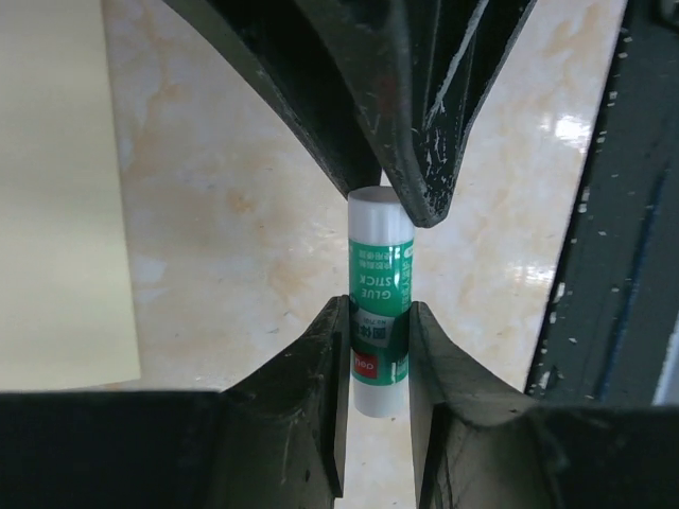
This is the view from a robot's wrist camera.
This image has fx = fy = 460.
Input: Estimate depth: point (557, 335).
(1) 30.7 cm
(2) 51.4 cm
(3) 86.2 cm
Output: 1
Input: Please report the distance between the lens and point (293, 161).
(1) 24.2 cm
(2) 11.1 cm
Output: 1
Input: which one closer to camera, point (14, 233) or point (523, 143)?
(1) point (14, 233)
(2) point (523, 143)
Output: 1
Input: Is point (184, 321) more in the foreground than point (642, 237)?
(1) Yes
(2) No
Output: 1
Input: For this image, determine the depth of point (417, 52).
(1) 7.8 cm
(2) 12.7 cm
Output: 1
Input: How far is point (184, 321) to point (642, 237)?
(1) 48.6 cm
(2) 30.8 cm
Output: 2
